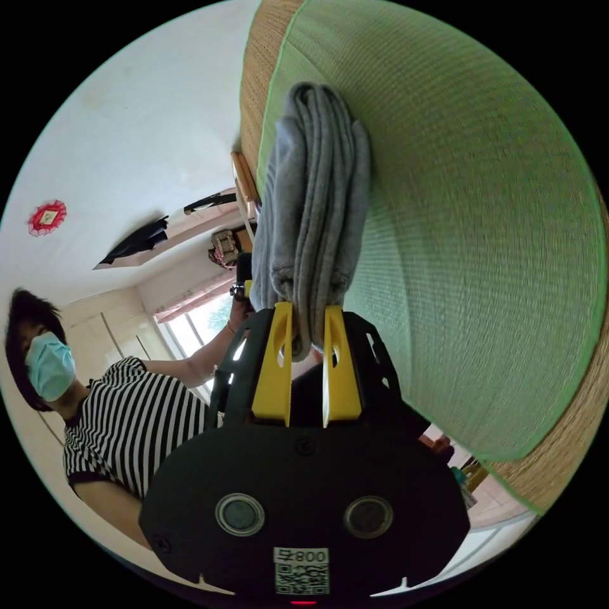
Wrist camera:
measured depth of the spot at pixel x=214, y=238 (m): 2.04
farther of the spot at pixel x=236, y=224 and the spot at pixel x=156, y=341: spot at pixel x=156, y=341
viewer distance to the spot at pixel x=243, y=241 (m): 2.21
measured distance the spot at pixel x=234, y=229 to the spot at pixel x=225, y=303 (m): 1.49
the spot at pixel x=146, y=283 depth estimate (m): 2.34
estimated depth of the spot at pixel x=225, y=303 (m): 3.17
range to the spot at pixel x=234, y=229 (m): 2.18
